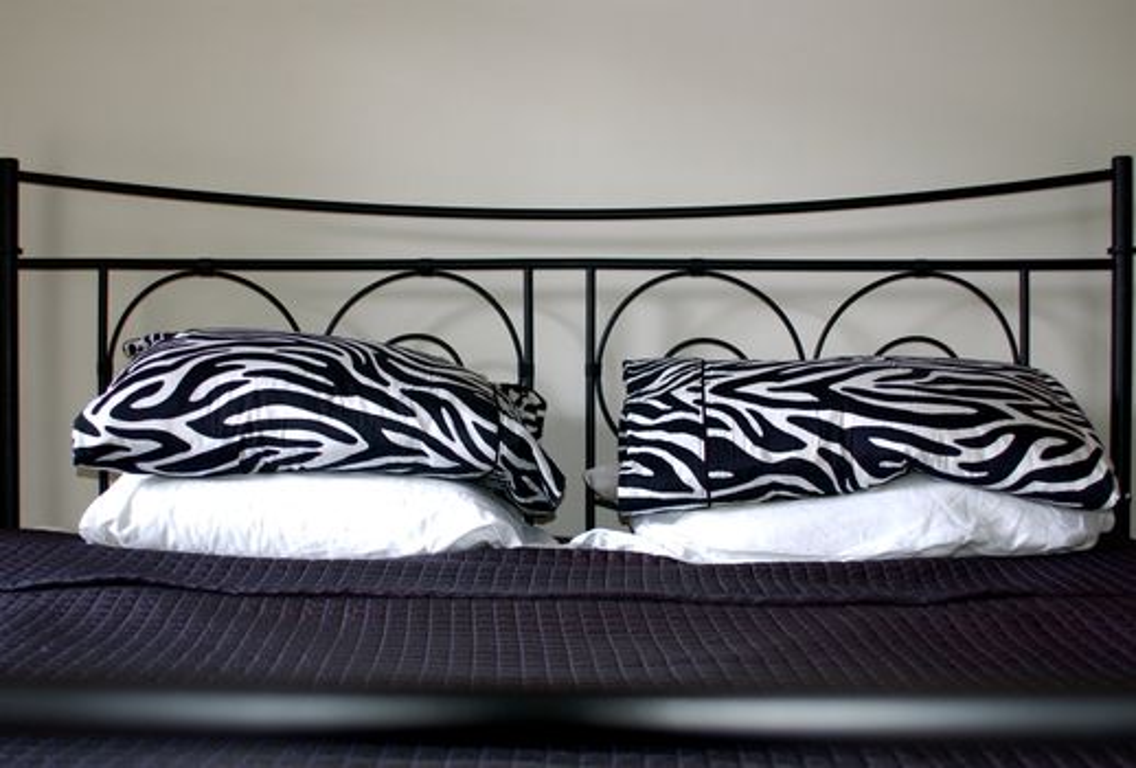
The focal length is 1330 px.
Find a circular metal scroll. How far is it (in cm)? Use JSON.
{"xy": [689, 341], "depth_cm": 203.6}
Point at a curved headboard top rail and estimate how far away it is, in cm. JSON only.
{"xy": [571, 213], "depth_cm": 201.5}
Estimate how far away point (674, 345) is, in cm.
208.0
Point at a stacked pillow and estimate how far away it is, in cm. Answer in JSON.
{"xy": [858, 446], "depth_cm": 155.5}
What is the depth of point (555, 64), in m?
2.075
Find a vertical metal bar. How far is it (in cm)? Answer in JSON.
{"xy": [591, 391], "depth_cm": 196.7}
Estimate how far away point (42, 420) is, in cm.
207.0
